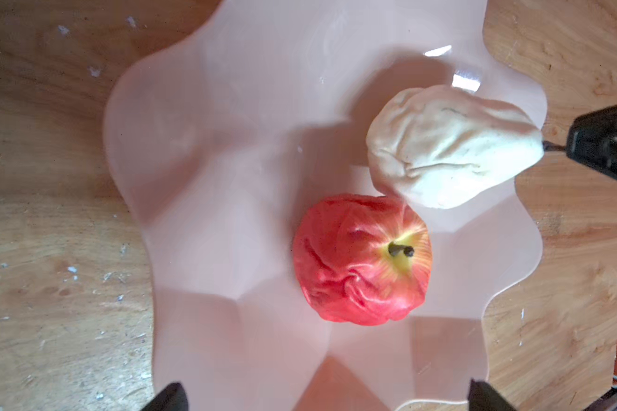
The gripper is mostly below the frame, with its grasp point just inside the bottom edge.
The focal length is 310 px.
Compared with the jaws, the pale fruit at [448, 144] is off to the right.
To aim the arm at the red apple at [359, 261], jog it 1.6 cm to the right and 0.9 cm up.
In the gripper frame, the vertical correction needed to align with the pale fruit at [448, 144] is 4.9 cm up.
